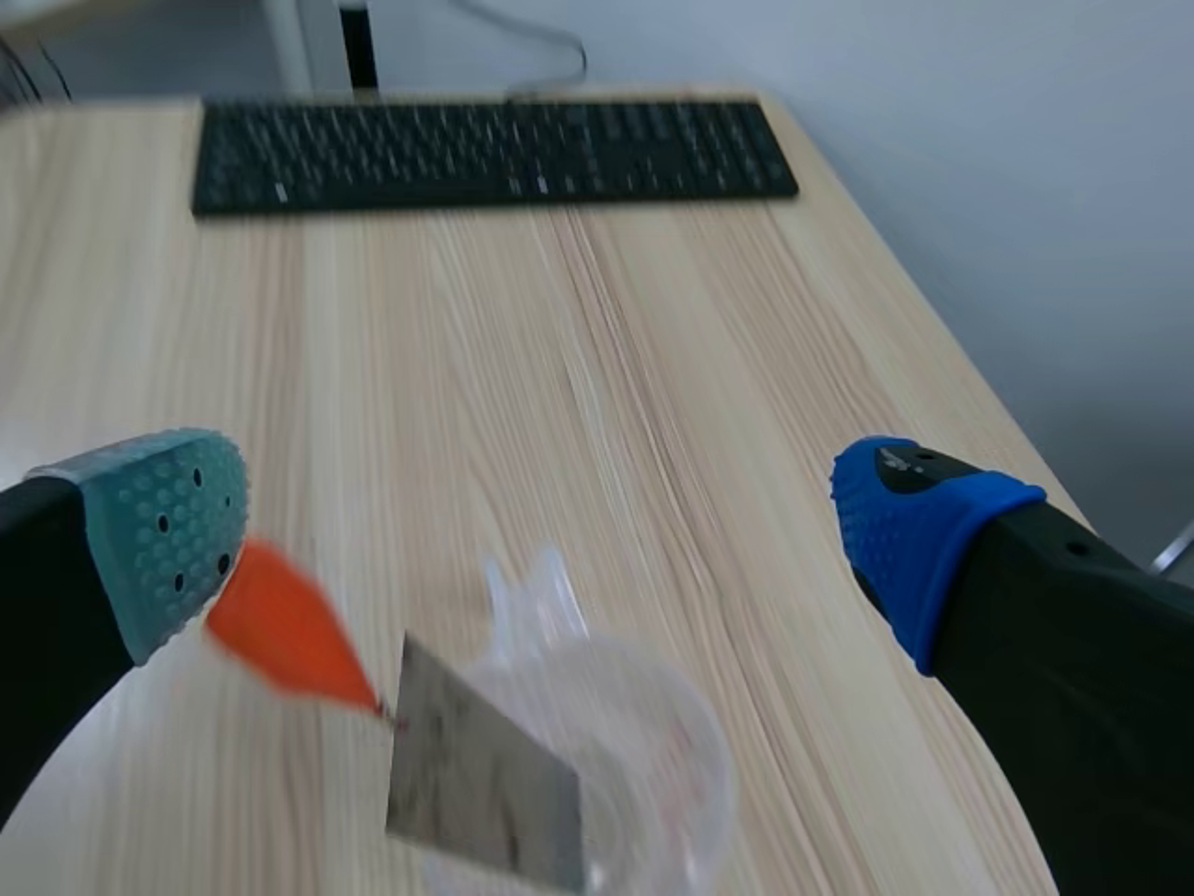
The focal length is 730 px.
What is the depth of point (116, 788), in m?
0.269
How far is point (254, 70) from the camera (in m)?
0.837
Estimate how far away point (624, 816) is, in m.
0.282
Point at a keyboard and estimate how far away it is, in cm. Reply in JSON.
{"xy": [271, 157], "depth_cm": 47.9}
